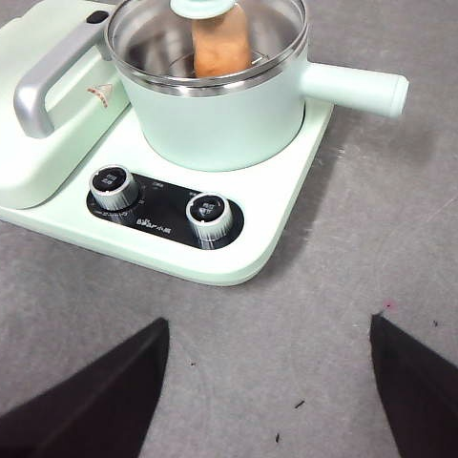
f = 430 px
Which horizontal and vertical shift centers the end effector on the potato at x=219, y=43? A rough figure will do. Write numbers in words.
Left: one inch and up: three inches.
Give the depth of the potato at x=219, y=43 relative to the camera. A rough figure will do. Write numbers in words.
Thirteen inches.
